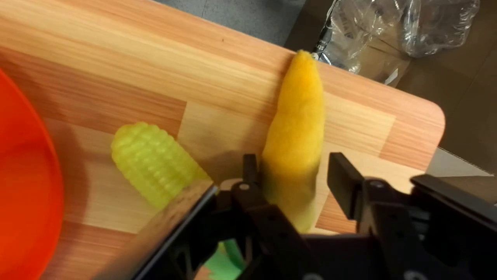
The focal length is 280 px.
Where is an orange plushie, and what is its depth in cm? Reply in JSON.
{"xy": [296, 120], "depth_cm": 15.7}
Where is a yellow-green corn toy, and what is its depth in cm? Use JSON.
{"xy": [155, 163], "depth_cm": 14.8}
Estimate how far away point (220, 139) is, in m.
0.18
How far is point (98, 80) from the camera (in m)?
0.16
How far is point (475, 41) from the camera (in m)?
0.62
